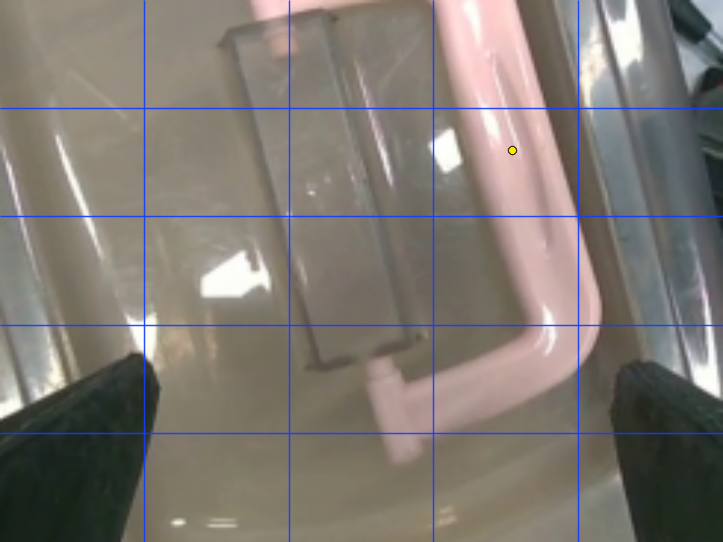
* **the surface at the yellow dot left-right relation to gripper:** right
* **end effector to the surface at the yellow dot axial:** 0.061m
